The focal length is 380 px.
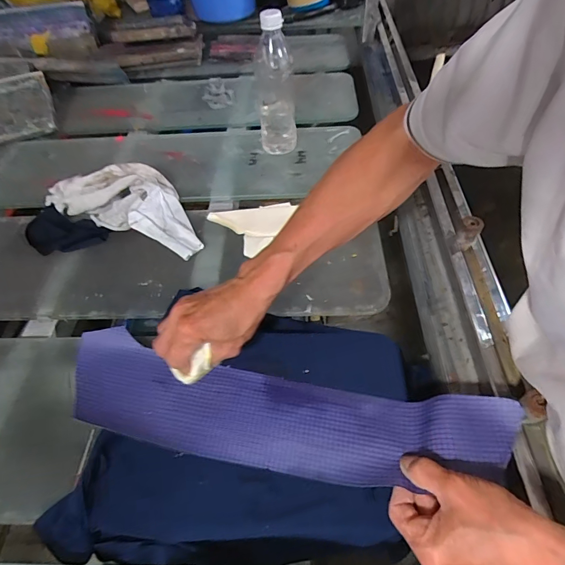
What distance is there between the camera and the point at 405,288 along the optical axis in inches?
54.25

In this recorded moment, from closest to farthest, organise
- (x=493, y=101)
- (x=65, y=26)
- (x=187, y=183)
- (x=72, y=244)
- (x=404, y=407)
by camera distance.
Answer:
(x=493, y=101) → (x=404, y=407) → (x=72, y=244) → (x=187, y=183) → (x=65, y=26)

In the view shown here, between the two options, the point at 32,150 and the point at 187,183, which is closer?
the point at 187,183

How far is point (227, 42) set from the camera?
36.02 inches

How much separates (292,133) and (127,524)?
0.574 metres

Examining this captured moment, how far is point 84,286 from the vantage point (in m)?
0.501

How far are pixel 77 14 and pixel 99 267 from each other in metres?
0.767

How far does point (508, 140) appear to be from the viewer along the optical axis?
25.3 cm

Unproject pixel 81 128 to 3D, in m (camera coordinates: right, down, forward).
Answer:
(-0.408, -0.312, 0.763)

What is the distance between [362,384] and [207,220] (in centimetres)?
33.0

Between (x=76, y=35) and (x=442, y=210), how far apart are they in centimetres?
99.7

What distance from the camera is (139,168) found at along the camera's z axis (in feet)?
1.972

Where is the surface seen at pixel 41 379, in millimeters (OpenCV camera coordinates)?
(-275, 110, 428)

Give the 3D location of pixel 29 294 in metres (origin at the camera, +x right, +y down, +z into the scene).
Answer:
(-0.337, 0.016, 0.502)

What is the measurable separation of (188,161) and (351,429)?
518 mm

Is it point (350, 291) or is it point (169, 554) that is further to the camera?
point (350, 291)

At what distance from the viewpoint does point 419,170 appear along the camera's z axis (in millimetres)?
357

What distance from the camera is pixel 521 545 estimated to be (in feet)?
0.828

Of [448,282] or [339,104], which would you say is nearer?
[448,282]

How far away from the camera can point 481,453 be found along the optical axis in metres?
0.325

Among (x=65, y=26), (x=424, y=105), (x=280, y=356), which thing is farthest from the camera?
(x=65, y=26)

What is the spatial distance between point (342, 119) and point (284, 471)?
0.625 metres

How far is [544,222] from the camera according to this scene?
0.844 ft
